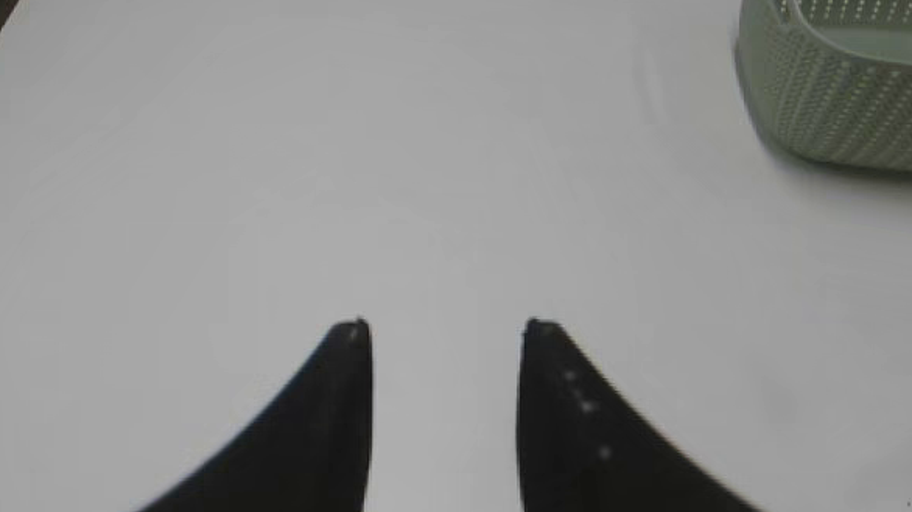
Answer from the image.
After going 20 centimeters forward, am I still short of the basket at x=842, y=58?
Yes.
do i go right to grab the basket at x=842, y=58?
Yes.
